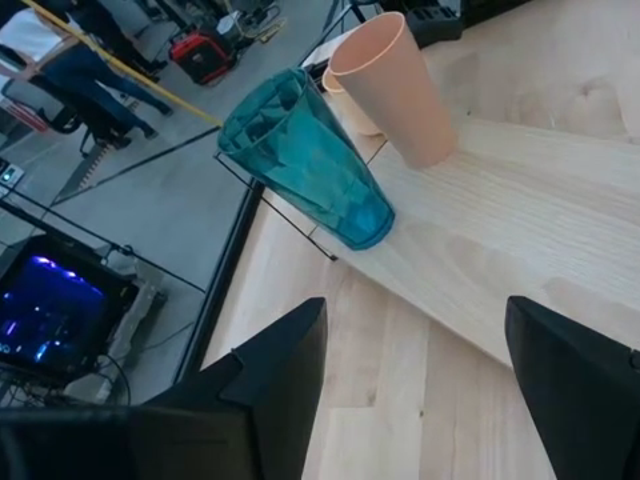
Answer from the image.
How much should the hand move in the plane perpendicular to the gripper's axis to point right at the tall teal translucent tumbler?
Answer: Left by 7.7 cm, up by 2.0 cm.
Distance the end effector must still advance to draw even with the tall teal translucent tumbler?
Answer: 21.6 cm.
